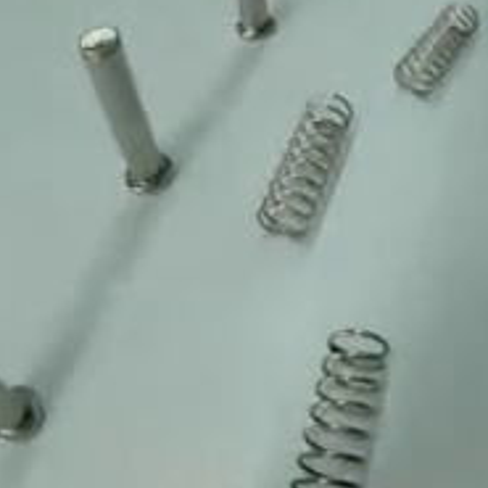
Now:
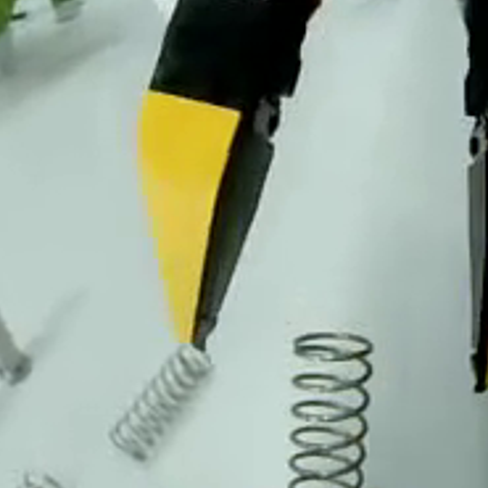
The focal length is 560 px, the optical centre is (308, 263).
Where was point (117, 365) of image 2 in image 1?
[374, 25]
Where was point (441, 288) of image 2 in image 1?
out of view
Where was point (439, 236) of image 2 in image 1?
out of view
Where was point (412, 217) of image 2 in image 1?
out of view
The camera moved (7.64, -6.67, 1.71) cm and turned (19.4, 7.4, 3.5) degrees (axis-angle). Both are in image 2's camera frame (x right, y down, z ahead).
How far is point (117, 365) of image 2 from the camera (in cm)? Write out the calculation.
Match in image 1: (374, 25)
Lens distortion: too large to triangulate
Depth ≈ 22.9 cm
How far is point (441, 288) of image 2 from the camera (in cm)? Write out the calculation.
Match in image 1: out of view, so can't triangulate
Depth ≈ 26.6 cm
